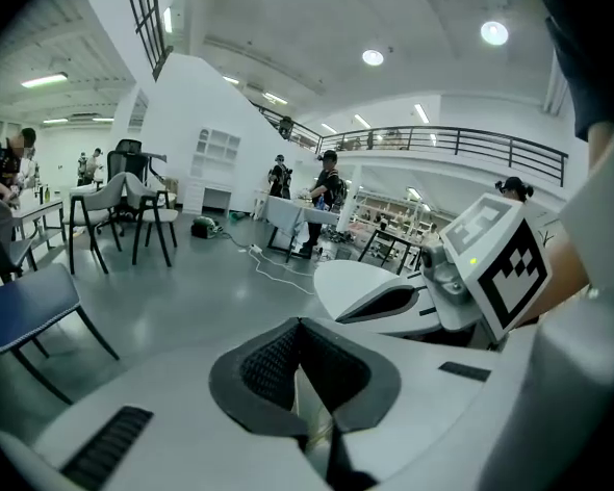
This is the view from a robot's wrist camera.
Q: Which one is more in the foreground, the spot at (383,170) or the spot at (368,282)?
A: The spot at (368,282)
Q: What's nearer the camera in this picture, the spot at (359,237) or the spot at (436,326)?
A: The spot at (436,326)
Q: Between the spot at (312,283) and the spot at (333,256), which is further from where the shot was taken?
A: The spot at (333,256)
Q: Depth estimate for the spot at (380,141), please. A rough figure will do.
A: Around 4.8 m
